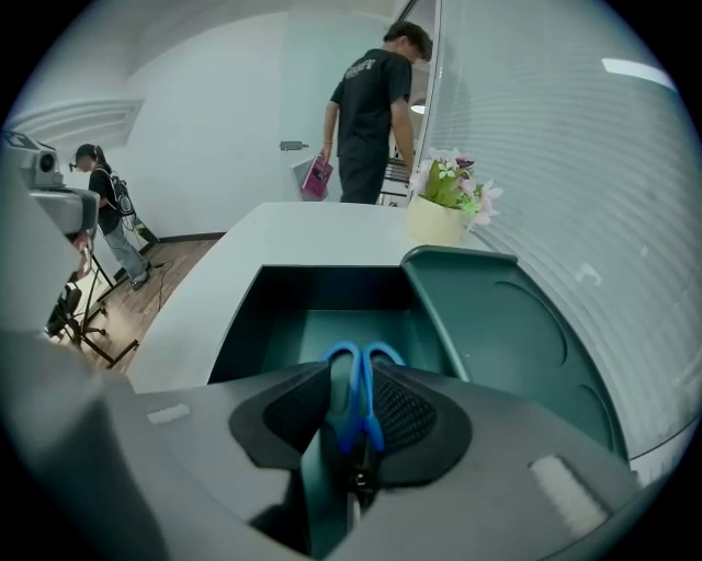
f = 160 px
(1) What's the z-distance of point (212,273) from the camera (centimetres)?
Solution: 20.3
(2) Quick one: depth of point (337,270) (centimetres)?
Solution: 13.4
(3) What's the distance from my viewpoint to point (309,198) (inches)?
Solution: 41.9
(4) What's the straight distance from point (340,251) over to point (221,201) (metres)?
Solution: 2.016
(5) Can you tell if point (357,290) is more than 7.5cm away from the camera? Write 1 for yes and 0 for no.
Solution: 1
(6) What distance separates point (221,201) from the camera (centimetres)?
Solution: 144.5
